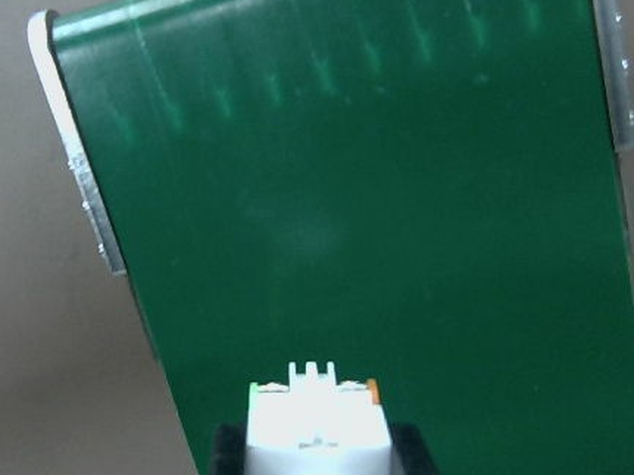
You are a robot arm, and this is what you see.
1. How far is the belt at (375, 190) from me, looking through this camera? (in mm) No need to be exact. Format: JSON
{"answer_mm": 205}
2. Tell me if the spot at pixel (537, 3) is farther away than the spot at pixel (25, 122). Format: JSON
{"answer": false}
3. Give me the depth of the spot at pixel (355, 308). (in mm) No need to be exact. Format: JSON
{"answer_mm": 216}
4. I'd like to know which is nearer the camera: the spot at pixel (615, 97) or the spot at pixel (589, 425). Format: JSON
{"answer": "spot at pixel (615, 97)"}
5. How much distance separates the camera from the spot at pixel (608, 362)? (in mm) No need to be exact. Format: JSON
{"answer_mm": 222}
